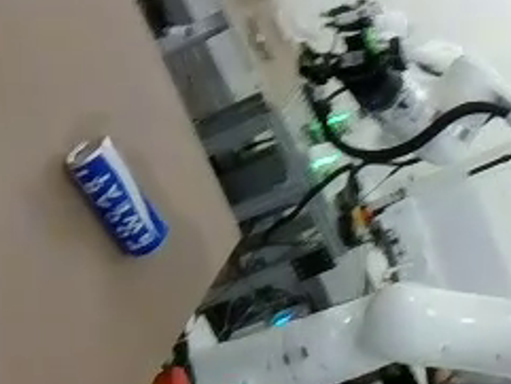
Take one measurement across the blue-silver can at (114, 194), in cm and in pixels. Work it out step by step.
Real size ≈ 14.1 cm
Edge pixels: (81, 144), (152, 252)
Size in pixels = √((152 − 81)² + (252 − 144)²) = 129 px
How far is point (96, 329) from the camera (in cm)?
71.3
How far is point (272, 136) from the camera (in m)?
2.793
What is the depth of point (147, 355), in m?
0.790
